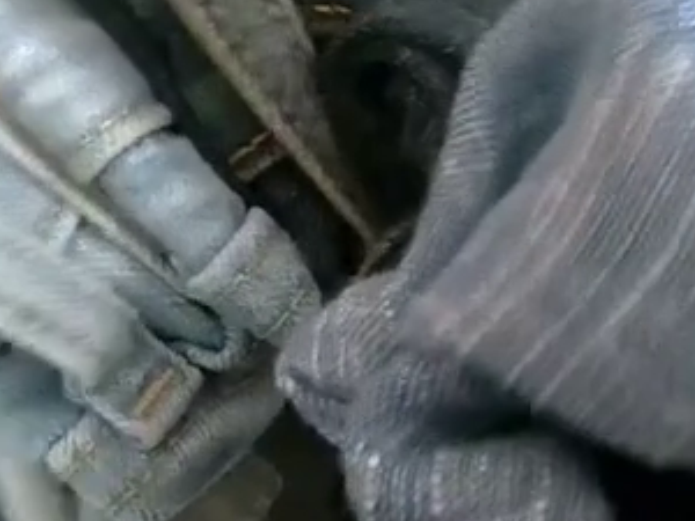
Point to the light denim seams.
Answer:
[68,260]

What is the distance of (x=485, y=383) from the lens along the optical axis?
0.064 m

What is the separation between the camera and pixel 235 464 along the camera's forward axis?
107mm

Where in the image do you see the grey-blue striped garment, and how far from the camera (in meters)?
[473,503], 0.062 meters

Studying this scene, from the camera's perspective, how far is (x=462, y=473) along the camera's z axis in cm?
6.4

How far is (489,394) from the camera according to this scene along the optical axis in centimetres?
6.4

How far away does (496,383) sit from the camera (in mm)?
63
